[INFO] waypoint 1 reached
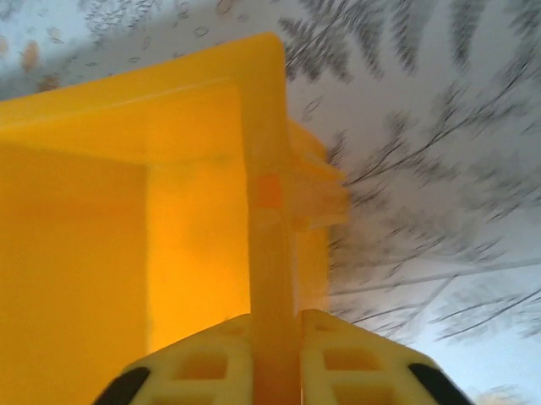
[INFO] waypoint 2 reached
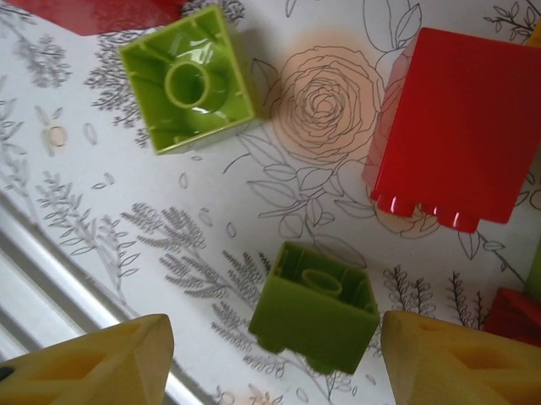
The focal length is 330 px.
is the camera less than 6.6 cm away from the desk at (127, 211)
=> no
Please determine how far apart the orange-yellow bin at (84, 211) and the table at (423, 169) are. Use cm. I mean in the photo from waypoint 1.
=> about 14.6 cm
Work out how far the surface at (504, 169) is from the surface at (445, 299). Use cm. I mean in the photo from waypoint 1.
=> about 5.2 cm
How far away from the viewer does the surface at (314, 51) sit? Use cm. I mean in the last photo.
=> about 10.5 cm
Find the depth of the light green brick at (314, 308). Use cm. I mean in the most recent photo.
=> about 8.7 cm
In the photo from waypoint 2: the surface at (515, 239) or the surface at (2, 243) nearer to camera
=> the surface at (515, 239)
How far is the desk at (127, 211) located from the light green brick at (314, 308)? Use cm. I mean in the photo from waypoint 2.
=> about 8.1 cm
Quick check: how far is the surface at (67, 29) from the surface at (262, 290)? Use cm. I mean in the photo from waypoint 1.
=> about 24.4 cm
